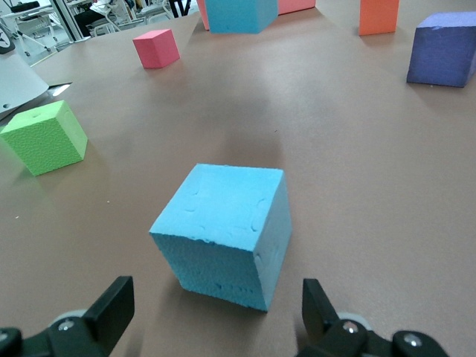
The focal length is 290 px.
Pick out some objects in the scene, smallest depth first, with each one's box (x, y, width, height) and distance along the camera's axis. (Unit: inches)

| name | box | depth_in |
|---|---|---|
| light blue foam cube | [150, 164, 142, 147] | 5.6 |
| light blue foam cube | [205, 0, 73, 33] | 11.8 |
| green foam cube | [0, 100, 88, 76] | 12.7 |
| orange block | [359, 0, 40, 36] | 19.2 |
| pink cube | [133, 29, 47, 39] | 22.6 |

